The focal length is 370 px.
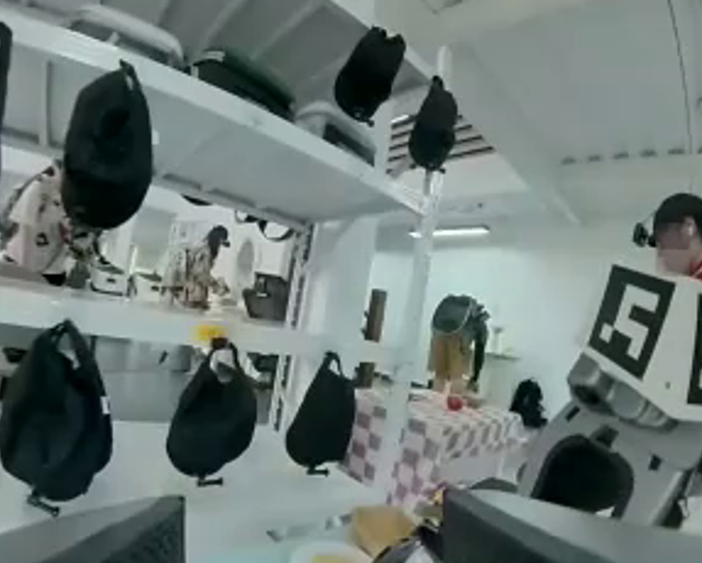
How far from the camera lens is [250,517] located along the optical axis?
0.649 m

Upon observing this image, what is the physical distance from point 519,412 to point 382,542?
4021 millimetres

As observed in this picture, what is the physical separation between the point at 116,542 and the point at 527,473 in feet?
0.900

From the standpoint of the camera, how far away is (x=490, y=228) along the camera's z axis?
4858 mm

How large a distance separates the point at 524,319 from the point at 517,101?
2591 millimetres

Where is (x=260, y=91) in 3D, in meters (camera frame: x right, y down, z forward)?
(-0.221, -0.488, 0.881)

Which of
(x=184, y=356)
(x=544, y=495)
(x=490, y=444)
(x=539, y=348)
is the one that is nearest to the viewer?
(x=544, y=495)

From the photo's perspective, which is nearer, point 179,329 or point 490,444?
point 179,329

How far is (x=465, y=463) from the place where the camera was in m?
1.430

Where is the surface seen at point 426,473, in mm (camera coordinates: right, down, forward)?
(282, 680, 1215)

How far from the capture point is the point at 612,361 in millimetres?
184

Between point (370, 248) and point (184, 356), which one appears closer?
point (370, 248)

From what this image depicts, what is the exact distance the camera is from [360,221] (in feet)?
4.752

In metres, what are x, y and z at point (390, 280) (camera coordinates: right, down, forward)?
(0.576, -0.022, 5.435)

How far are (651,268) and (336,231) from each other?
1.279 m

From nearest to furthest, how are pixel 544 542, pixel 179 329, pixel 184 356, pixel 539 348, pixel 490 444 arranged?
pixel 544 542 < pixel 179 329 < pixel 490 444 < pixel 184 356 < pixel 539 348

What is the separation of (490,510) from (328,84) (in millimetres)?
1340

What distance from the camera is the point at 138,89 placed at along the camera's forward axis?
50.2 centimetres

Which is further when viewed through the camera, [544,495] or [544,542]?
[544,495]

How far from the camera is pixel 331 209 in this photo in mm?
1226

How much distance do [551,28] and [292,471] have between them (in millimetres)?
2601

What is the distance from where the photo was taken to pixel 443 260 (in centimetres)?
519.2

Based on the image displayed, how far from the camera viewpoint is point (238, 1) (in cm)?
85.7
